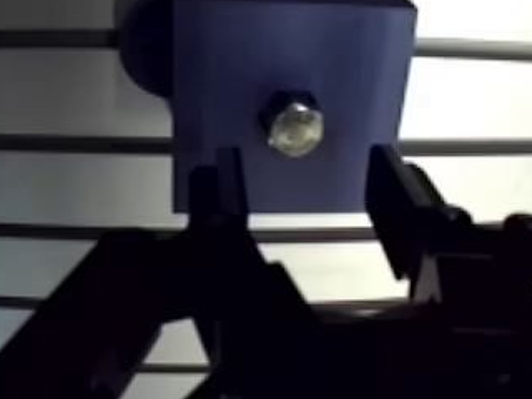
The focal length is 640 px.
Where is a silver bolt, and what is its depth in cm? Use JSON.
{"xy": [293, 127], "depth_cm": 18.9}
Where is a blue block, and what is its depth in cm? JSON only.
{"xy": [290, 22], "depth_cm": 18.5}
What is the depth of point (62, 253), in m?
0.31
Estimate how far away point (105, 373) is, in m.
0.11
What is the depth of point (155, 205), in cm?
29.8
